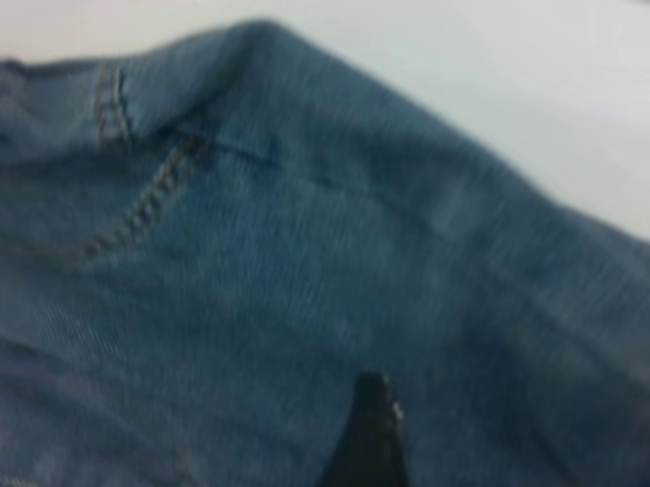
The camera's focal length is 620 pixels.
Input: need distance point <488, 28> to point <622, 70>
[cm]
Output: 6.3 centimeters
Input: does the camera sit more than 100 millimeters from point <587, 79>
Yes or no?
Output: yes
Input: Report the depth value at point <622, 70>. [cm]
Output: 27.5 centimeters
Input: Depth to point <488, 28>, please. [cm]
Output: 29.7 centimeters
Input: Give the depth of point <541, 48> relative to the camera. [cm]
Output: 28.6 centimeters
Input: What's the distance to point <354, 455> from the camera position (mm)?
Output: 92 millimeters
